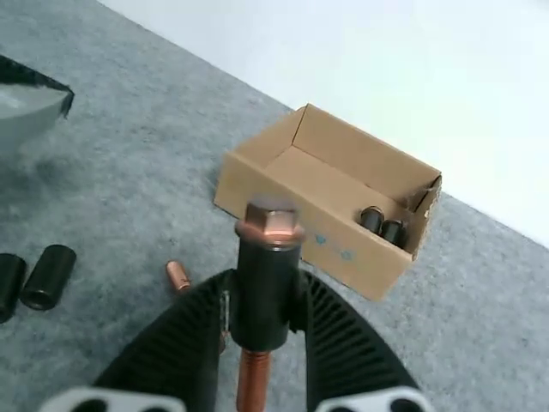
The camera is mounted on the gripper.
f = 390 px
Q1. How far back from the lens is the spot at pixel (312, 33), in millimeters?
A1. 447 mm.

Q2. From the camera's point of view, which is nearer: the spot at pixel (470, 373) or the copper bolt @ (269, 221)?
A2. The copper bolt @ (269, 221).

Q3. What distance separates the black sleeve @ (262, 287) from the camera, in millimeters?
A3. 113 mm.

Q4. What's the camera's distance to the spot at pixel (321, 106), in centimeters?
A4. 47.9 cm.

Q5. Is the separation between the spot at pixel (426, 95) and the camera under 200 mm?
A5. No.

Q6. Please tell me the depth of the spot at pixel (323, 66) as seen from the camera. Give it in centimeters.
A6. 45.7 cm.

